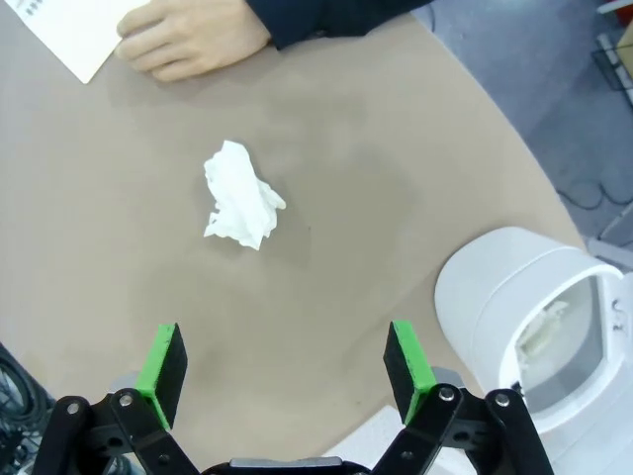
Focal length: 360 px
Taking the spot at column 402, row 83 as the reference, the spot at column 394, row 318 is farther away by 53 millimeters.
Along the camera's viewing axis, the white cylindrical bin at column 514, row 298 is 215 millimeters out.
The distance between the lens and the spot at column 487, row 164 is 304 millimeters.
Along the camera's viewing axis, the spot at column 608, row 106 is 1138 millimeters out.
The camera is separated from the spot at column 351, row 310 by 333 millimeters.
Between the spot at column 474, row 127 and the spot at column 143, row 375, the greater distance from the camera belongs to the spot at column 474, row 127.
